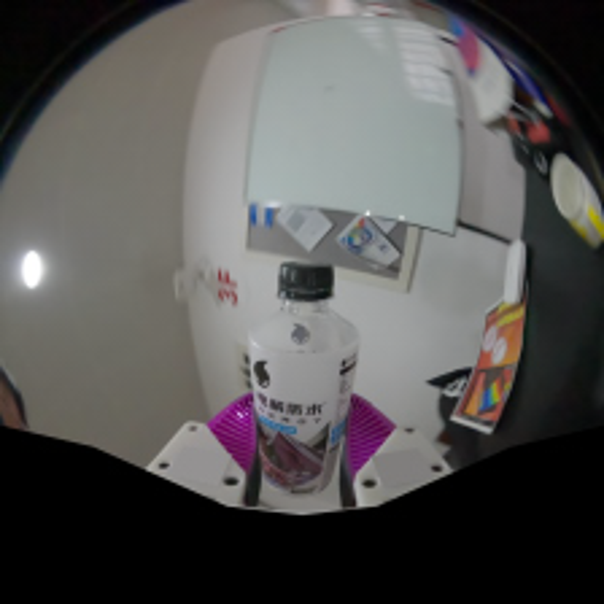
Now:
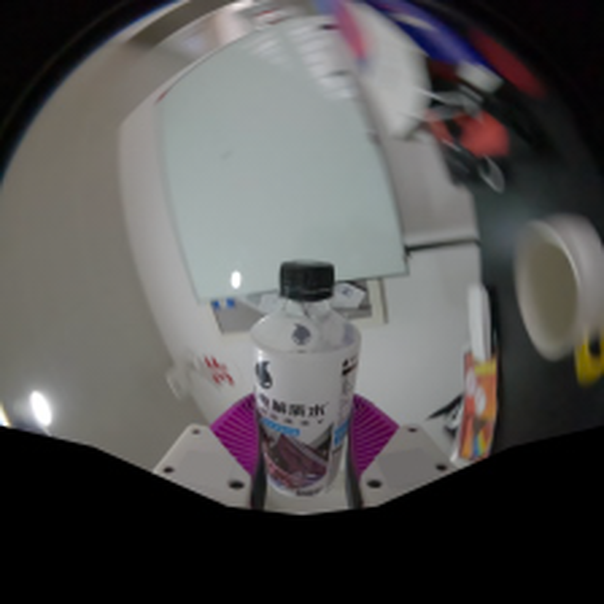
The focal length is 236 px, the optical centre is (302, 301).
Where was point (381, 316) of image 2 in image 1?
[406, 285]
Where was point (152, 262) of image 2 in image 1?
[203, 164]
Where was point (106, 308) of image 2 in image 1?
[141, 192]
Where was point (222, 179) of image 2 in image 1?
[316, 103]
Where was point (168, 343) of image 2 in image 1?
[186, 246]
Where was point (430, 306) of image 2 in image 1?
[451, 292]
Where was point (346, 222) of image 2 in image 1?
[417, 173]
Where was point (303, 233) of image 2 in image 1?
[376, 168]
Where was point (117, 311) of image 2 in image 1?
[150, 198]
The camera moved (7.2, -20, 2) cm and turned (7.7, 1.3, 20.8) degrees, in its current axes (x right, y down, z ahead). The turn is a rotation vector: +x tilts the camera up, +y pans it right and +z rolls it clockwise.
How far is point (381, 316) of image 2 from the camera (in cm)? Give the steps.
In image 1: (406, 285)
Lens distortion: too large to triangulate
Estimated depth ~ 116.8 cm
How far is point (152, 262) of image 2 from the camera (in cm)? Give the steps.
In image 1: (203, 164)
Lens distortion: too large to triangulate
Estimated depth ~ 146.9 cm
